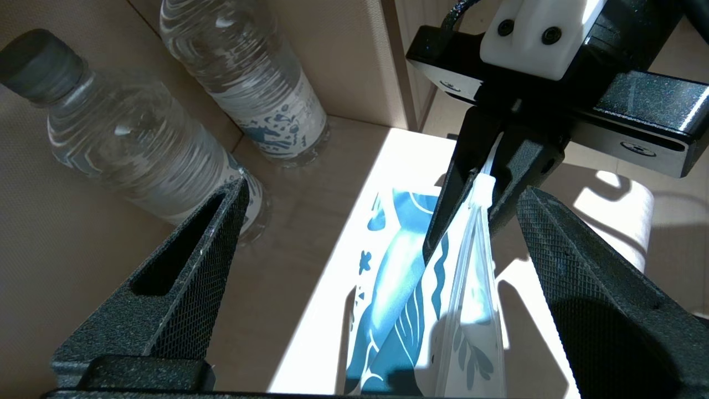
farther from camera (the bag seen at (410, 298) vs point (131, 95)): point (131, 95)
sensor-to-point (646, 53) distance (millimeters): 120
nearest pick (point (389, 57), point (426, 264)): point (426, 264)
